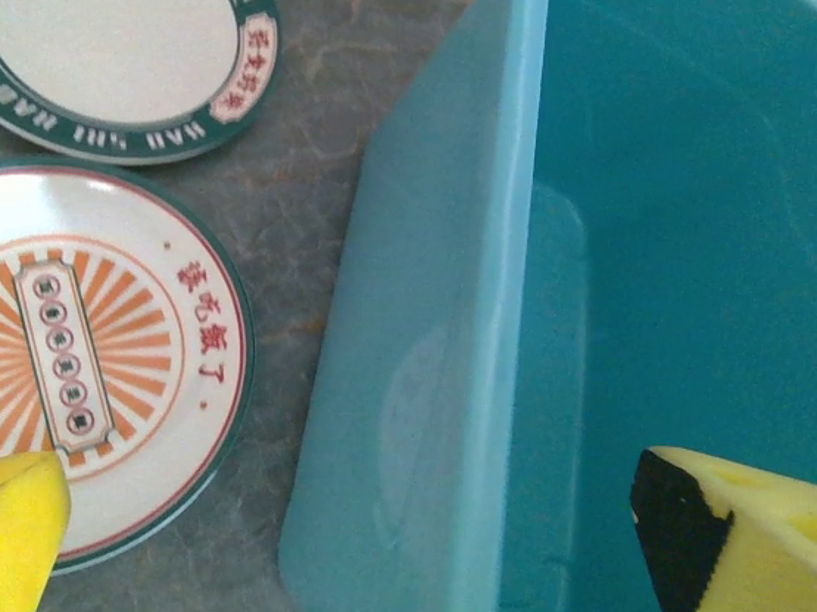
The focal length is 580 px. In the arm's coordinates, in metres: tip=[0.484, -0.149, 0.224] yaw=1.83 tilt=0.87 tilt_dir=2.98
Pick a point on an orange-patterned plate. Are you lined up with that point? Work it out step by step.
Orange-patterned plate: at (59, 308)
Spot straight below the gripper: (165, 466)
Error right in the picture ≈ -0.053 m
Error up in the picture ≈ 0.071 m
Picture right, in the arm's axes = (cos(yaw), sin(yaw)) = (cos(1.83), sin(1.83)) = (-0.256, 0.967)
Picture up, in the arm's axes = (-sin(yaw), cos(yaw)) = (-0.967, -0.256)
Move = error right * picture right + error up * picture up = -0.053 * (-0.256, 0.967) + 0.071 * (-0.967, -0.256) = (-0.055, -0.069) m
New position = tip + move = (0.484, -0.149) + (-0.055, -0.069) = (0.429, -0.218) m
Length of the move = sqrt((-0.055)^2 + (-0.069)^2) = 0.088 m
Lined up (within 0.02 m)? 0.088 >= 0.02, so no
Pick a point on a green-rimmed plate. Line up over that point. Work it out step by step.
Green-rimmed plate: at (115, 36)
Spot straight below the gripper: (165, 466)
Error right in the picture ≈ -0.044 m
Error up in the picture ≈ 0.223 m
Picture right, in the arm's axes = (cos(yaw), sin(yaw)) = (cos(1.83), sin(1.83)) = (-0.256, 0.967)
Picture up, in the arm's axes = (-sin(yaw), cos(yaw)) = (-0.967, -0.256)
Move = error right * picture right + error up * picture up = -0.044 * (-0.256, 0.967) + 0.223 * (-0.967, -0.256) = (-0.204, -0.100) m
New position = tip + move = (0.484, -0.149) + (-0.204, -0.100) = (0.280, -0.249) m
Length of the move = sqrt((-0.204)^2 + (-0.100)^2) = 0.227 m
Lined up before moving (within 0.02 m)? 0.227 >= 0.02, so no
